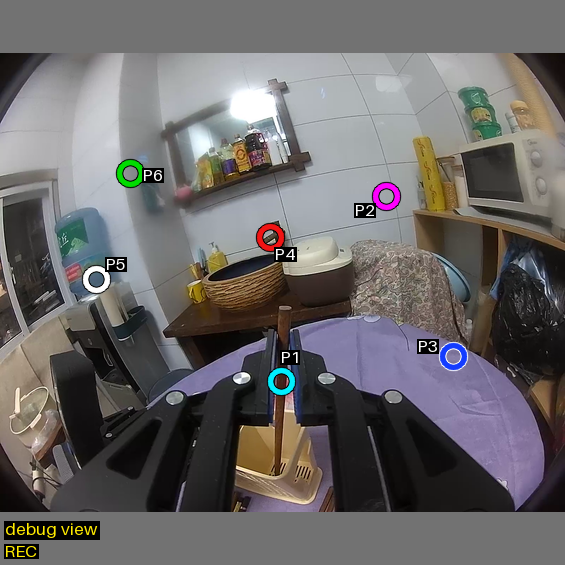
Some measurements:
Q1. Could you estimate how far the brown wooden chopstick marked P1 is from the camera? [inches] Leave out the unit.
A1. 4.5

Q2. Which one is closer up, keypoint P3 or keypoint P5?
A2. keypoint P3

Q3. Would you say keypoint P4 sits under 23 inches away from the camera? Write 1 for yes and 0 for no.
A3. 0

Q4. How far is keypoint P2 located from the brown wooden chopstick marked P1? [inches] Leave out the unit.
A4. 44.8

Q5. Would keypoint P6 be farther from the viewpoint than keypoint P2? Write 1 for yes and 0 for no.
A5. 0

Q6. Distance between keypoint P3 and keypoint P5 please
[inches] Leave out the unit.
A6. 48.3

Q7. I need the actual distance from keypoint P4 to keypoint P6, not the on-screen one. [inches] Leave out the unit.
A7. 30.2

